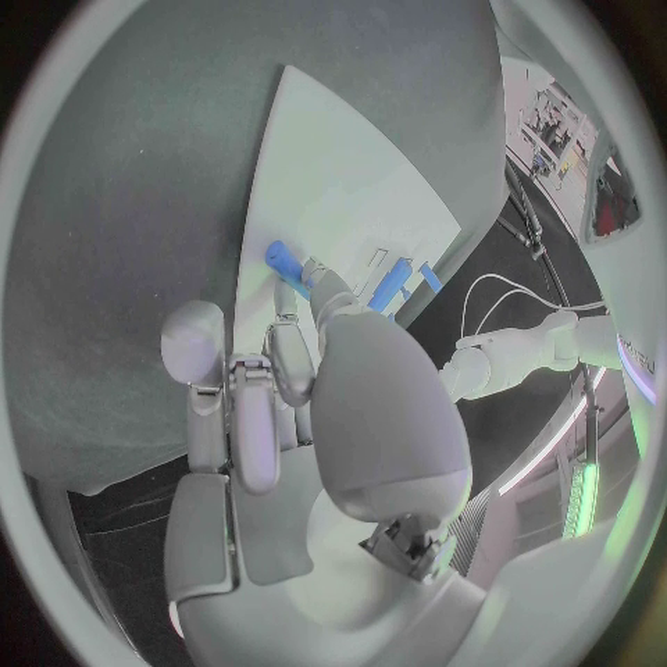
1. quick q: pixel <467, 307> under 1000 millimetres from the cam?
yes
2. Could you estimate how far the board at <348, 166> is from the camera, in millimetres? A rough figure will do.
96
3. quick check: pixel <256, 234> or pixel <467, 239> closer to cam?
pixel <256, 234>
4. From where the camera is, is pixel <343, 122> the more distant one compared to pixel <389, 309>?
no
5. Which of pixel <405, 224> and pixel <268, 206> is at the front, depth-wise?
pixel <268, 206>
